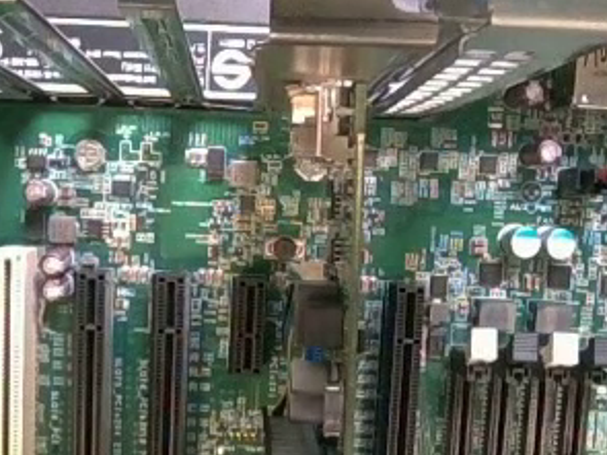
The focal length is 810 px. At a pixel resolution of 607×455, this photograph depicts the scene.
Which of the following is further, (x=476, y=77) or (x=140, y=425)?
(x=140, y=425)

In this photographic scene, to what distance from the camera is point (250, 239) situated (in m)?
0.216

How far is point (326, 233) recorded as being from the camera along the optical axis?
0.218m

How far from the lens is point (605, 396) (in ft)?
0.740

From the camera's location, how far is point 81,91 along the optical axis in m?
0.202

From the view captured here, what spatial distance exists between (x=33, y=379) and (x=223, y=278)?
0.057 metres

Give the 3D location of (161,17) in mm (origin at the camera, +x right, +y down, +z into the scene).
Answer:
(-20, -29, 115)

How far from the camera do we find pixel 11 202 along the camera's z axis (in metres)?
0.211

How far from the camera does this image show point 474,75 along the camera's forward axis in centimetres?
14.9

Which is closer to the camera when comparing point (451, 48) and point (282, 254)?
point (451, 48)

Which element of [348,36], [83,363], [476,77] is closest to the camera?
[348,36]

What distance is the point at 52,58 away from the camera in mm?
152

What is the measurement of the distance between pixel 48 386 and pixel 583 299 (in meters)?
0.146

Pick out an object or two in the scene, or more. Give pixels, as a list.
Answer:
- gpu (348, 404)

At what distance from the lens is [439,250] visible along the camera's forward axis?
220 millimetres

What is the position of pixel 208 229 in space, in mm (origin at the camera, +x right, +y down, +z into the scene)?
(-25, 1, 215)

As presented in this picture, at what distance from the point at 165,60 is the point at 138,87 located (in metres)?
0.048

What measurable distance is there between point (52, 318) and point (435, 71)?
12.2 cm
